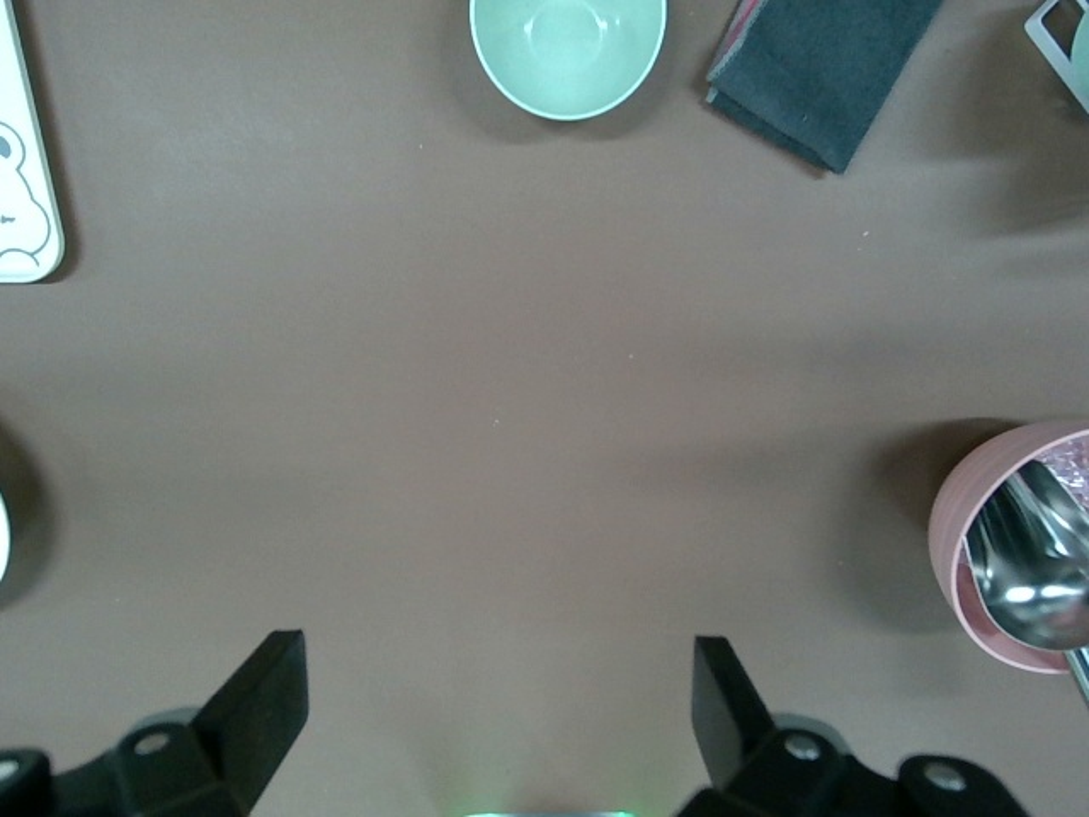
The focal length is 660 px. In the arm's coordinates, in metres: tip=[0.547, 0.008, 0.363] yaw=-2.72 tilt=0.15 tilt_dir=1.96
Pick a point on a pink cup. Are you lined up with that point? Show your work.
Pink cup: at (989, 467)
Spot straight below the gripper: (531, 366)
Gap right in the picture ≈ 0.324 m
Gap up in the picture ≈ -0.063 m
Picture right, in the arm's axes = (cos(yaw), sin(yaw)) = (cos(-2.72), sin(-2.72)) = (-0.912, -0.409)
Picture up, in the arm's axes = (-sin(yaw), cos(yaw)) = (0.409, -0.912)
Move = gap right * picture right + gap up * picture up = 0.324 * (-0.912, -0.409) + (-0.063) * (0.409, -0.912) = (-0.321, -0.075) m
Goal = tip + move = (0.547, 0.008) + (-0.321, -0.075) = (0.226, -0.067) m
Length of the move = sqrt((-0.321)^2 + (-0.075)^2) = 0.330 m
Lined up (within 0.02 m)? 0.330 >= 0.02, so no
